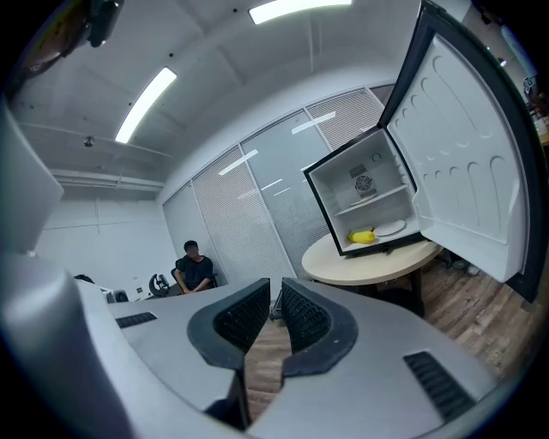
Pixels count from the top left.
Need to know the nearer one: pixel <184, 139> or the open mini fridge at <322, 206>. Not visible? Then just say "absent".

The open mini fridge at <322, 206>

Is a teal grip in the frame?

No

